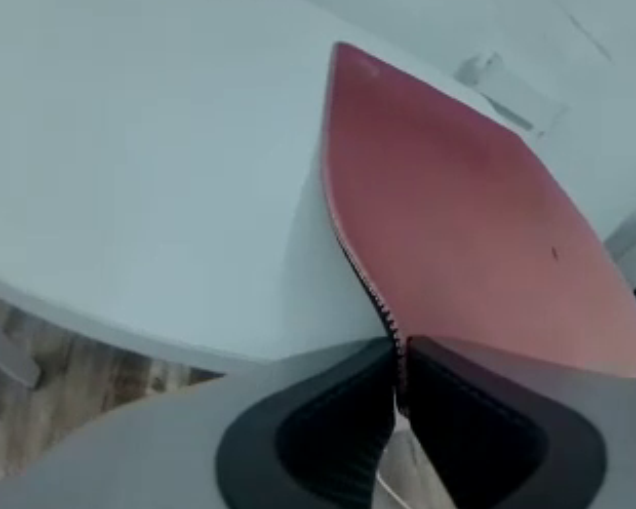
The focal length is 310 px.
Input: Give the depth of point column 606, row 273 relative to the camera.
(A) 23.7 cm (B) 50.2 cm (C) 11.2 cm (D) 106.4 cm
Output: (A) 23.7 cm
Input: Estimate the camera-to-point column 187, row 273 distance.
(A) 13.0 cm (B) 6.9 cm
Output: (A) 13.0 cm
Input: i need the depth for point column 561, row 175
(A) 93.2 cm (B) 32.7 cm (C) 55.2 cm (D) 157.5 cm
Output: (A) 93.2 cm
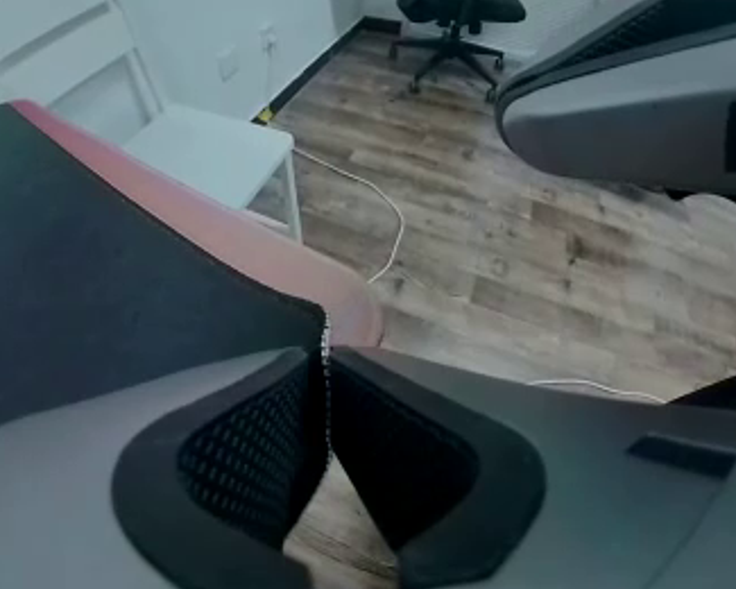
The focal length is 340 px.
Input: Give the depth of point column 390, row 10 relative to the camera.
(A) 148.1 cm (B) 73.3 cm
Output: (A) 148.1 cm
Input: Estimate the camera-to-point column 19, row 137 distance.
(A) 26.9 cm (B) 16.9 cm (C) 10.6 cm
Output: (B) 16.9 cm
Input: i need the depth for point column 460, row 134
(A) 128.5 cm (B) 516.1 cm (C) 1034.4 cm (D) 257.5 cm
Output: (A) 128.5 cm
